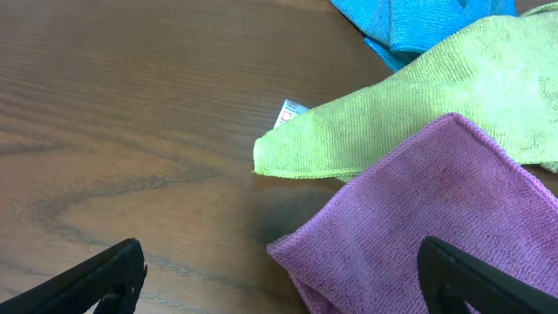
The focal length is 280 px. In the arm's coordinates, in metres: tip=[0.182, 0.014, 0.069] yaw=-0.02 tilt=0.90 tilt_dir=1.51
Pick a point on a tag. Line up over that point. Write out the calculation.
Tag: pixel (293, 109)
Going straight down, the gripper lands at: (269, 277)
Gap right in the picture ≈ 0.017 m
Gap up in the picture ≈ 0.119 m
Picture right, in the arm's axes = (cos(yaw), sin(yaw)) = (cos(-0.02), sin(-0.02)) = (1.000, -0.020)
Picture up, in the arm's axes = (-sin(yaw), cos(yaw)) = (0.020, 1.000)
Move = gap right × picture right + gap up × picture up = 0.017 × (1.000, -0.020) + 0.119 × (0.020, 1.000) = (0.019, 0.119) m
Target = tip + move = (0.182, 0.014) + (0.019, 0.119) = (0.201, 0.133) m
Length of the move = √(0.019² + 0.119²) = 0.121 m
Lined up to begin with (within 0.02 m)? 0.121 ≥ 0.02, so no
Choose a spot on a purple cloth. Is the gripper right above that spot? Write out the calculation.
Purple cloth: pixel (446, 190)
Going straight down, the gripper lands at: (269, 277)
Gap right in the picture ≈ 0.097 m
Gap up in the picture ≈ 0.043 m
Picture right, in the arm's axes = (cos(yaw), sin(yaw)) = (cos(-0.02), sin(-0.02)) = (1.000, -0.020)
Picture up, in the arm's axes = (-sin(yaw), cos(yaw)) = (0.020, 1.000)
Move = gap right × picture right + gap up × picture up = 0.097 × (1.000, -0.020) + 0.043 × (0.020, 1.000) = (0.098, 0.041) m
Target = tip + move = (0.182, 0.014) + (0.098, 0.041) = (0.280, 0.055) m
Length of the move = √(0.098² + 0.041²) = 0.106 m
Lined up (within 0.02 m)? 0.106 ≥ 0.02, so no
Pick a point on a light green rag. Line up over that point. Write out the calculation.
Light green rag: pixel (483, 77)
Going straight down, the gripper lands at: (269, 277)
Gap right in the picture ≈ 0.126 m
Gap up in the picture ≈ 0.109 m
Picture right, in the arm's axes = (cos(yaw), sin(yaw)) = (cos(-0.02), sin(-0.02)) = (1.000, -0.020)
Picture up, in the arm's axes = (-sin(yaw), cos(yaw)) = (0.020, 1.000)
Move = gap right × picture right + gap up × picture up = 0.126 × (1.000, -0.020) + 0.109 × (0.020, 1.000) = (0.128, 0.106) m
Target = tip + move = (0.182, 0.014) + (0.128, 0.106) = (0.310, 0.120) m
Length of the move = √(0.128² + 0.106²) = 0.166 m
Lined up to begin with (within 0.02 m)? 0.166 ≥ 0.02, so no
